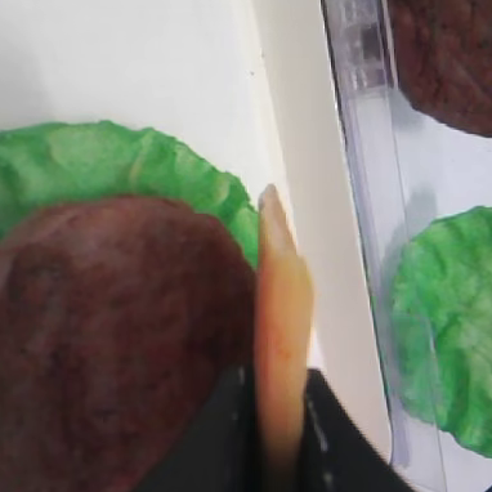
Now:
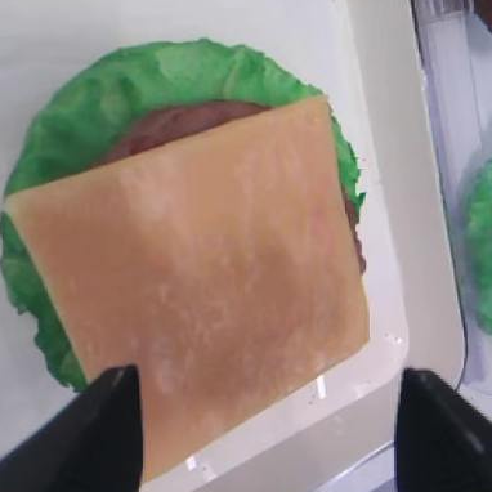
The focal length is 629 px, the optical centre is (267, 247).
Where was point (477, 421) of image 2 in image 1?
on the gripper
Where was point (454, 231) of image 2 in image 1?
[378, 311]
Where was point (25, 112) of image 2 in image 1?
out of view
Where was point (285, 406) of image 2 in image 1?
out of view
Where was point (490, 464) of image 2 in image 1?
on the gripper
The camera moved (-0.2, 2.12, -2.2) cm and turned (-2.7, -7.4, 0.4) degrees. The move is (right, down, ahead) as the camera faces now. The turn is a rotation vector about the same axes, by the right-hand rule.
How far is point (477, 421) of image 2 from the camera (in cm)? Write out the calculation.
In image 1: it moves with the camera, so can't triangulate
Estimated depth ≈ 9.5 cm
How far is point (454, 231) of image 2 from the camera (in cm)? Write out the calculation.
In image 1: (378, 311)
Lens distortion: small
With the camera's turn undone = (378, 311) rotated by (2.7, 7.4, -0.4) degrees = (464, 282)
Shift in y = 282 − 231 = 51 px
Pixels from centre = 282 − 247 = 35 px
Depth = (focal length × move down − pixels from centre × move ahead) / shift = (629 × 2.12 − 35 × (-2.2)) / 51 = (1333.48 − (-77)) / 51 = 1410.48 / 51 = 27.7 cm
